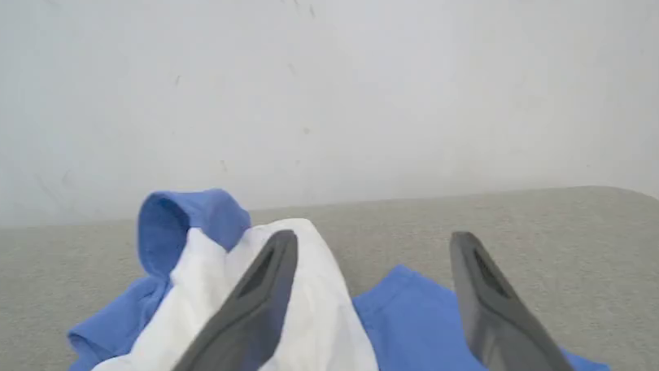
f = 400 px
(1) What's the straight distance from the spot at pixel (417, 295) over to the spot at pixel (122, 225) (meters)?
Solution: Approximately 0.360 meters
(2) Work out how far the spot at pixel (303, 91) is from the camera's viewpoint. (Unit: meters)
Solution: Approximately 0.548 meters
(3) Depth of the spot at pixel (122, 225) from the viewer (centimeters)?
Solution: Approximately 49.5 centimeters
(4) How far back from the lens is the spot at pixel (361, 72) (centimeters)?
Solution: Approximately 53.3 centimeters
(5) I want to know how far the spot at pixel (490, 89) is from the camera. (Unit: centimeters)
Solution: Approximately 52.9 centimeters
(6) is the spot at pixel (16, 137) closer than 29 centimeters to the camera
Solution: No
